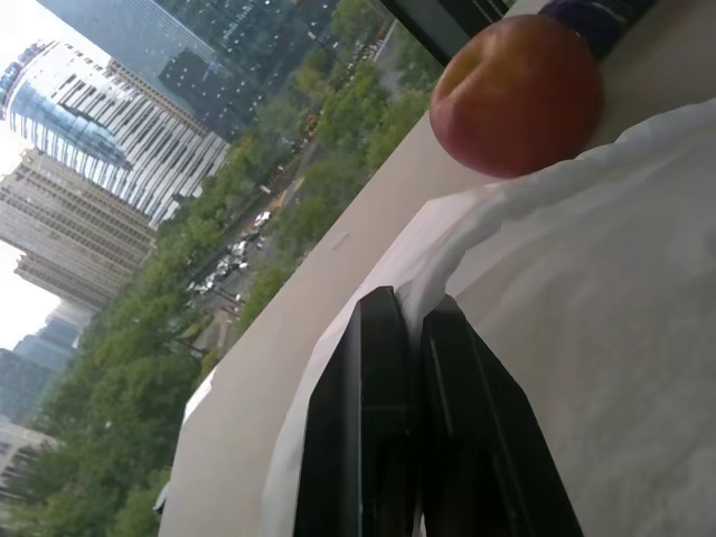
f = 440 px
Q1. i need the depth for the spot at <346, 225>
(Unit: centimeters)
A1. 49.0 centimeters

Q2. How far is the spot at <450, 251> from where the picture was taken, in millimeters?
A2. 87 millimeters

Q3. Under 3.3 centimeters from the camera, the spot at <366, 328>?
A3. nope

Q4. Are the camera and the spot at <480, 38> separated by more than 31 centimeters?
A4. nope

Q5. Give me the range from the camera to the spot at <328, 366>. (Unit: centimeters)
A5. 7.2 centimeters

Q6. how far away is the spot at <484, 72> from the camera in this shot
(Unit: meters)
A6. 0.227 meters

